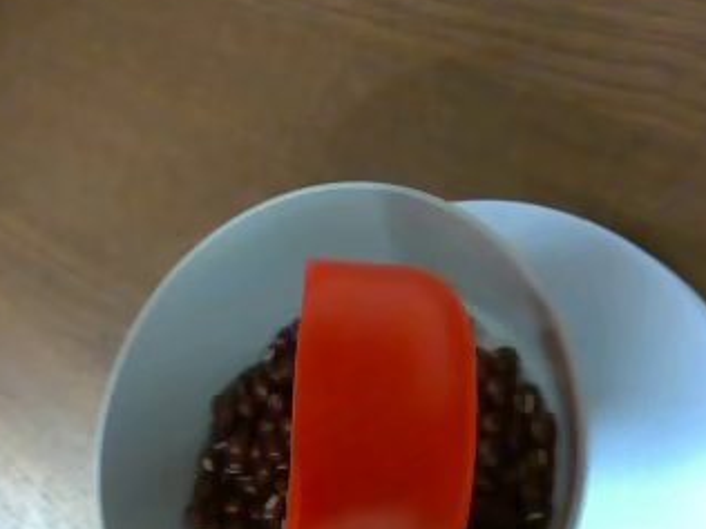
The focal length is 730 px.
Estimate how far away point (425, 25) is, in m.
0.272
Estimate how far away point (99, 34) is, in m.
0.371
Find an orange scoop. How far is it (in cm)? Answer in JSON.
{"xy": [383, 393], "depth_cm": 11.2}
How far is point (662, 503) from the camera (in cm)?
16.1
